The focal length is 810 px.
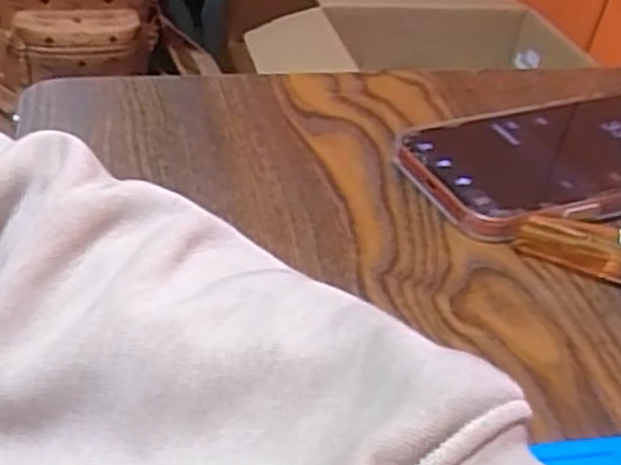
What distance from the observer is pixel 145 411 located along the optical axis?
20.7 cm

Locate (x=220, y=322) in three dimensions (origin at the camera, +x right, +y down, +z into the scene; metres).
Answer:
(-0.024, 0.025, 0.218)

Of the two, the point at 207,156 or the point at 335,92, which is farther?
the point at 335,92

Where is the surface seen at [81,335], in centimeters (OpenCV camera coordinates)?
(-6.3, 2.8, 21.5)

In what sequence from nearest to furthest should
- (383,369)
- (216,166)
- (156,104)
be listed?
(383,369) < (216,166) < (156,104)

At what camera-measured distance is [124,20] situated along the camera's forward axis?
960 millimetres

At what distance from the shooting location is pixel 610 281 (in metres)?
0.35

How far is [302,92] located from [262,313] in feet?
0.85

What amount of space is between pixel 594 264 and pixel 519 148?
0.09 metres

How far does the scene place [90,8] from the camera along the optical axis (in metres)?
0.94

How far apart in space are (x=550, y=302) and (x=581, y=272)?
0.98 inches

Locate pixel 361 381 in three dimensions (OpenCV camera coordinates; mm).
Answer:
(12, 37, 203)

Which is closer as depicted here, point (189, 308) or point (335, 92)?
point (189, 308)

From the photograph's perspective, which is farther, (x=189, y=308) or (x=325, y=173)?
(x=325, y=173)

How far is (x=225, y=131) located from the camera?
0.42 metres

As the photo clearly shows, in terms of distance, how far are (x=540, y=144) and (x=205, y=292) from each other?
0.26 metres

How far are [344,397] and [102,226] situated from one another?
9.4 cm

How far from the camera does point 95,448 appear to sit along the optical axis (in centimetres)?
21.1

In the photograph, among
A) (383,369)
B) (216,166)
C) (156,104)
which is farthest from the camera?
(156,104)

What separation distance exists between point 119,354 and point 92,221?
0.168ft

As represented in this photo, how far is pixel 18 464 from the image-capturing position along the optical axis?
0.21 meters

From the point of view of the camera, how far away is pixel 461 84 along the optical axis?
496mm

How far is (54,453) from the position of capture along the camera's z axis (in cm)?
21.3
